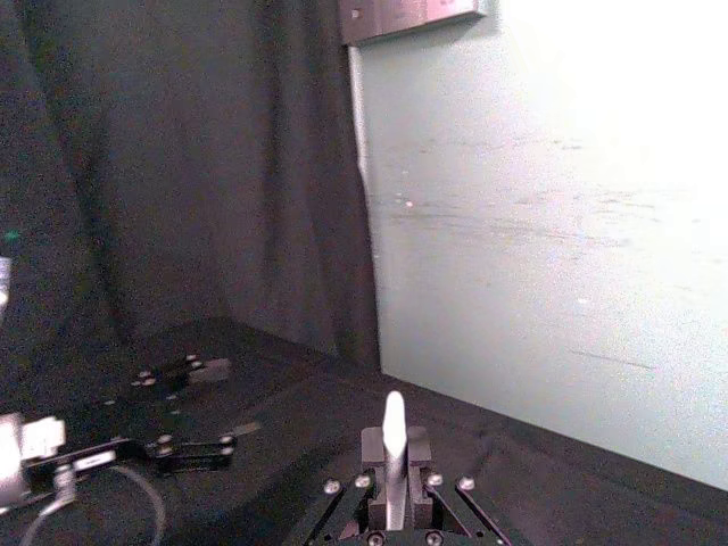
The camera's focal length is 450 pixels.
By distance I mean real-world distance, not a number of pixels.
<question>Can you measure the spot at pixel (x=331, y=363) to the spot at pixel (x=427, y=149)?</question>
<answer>42.0 centimetres.</answer>
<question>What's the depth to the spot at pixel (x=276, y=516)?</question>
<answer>39.1 centimetres.</answer>
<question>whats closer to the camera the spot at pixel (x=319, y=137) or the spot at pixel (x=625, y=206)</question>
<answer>The spot at pixel (x=625, y=206).</answer>
